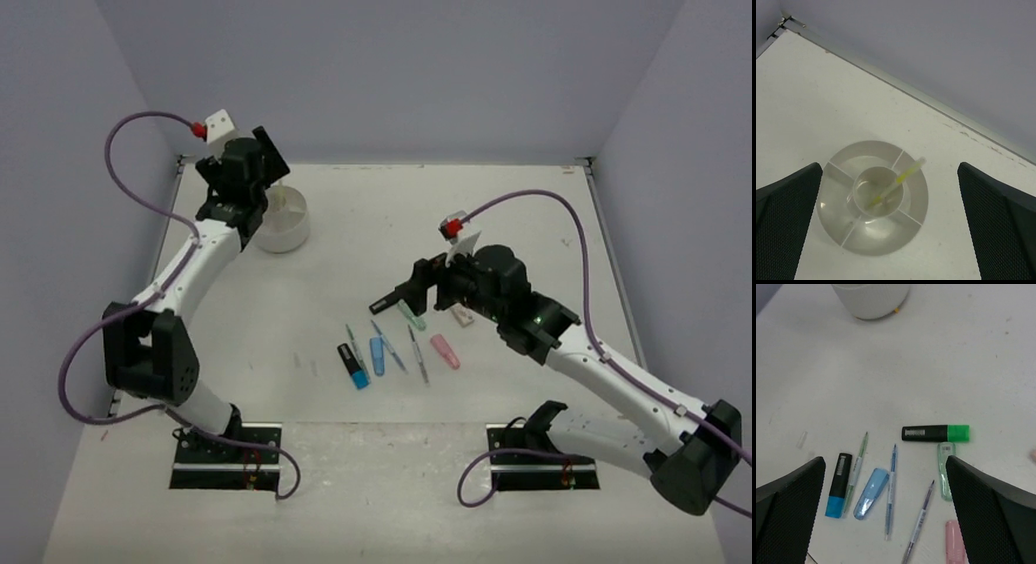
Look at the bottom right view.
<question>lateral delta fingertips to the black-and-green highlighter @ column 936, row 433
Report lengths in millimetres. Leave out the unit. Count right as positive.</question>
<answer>75</answer>
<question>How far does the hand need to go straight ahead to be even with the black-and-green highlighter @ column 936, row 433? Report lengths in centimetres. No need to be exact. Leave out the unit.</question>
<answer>14</answer>
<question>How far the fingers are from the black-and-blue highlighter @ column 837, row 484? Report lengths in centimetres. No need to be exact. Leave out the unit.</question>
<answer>25</answer>
